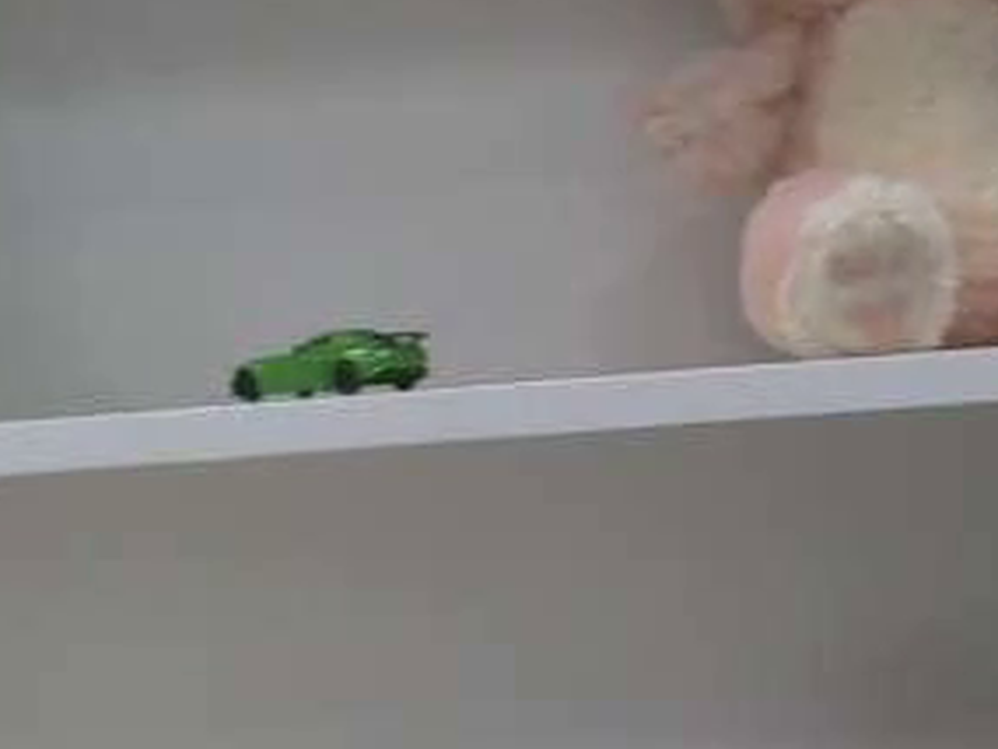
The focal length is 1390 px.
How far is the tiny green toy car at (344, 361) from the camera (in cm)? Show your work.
Physical size ≈ 7.6 cm
Opposite edges: (238, 369), (427, 356)
Size in the image = √((427 - 238)² + (369 - 356)²) = 189 px
Depth = focal length · physical size / size in the image = 1390 · 7.6 / 189 = 55.9 cm
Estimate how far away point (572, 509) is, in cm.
71.6
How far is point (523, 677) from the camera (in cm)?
72.8
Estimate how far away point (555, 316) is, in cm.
70.2
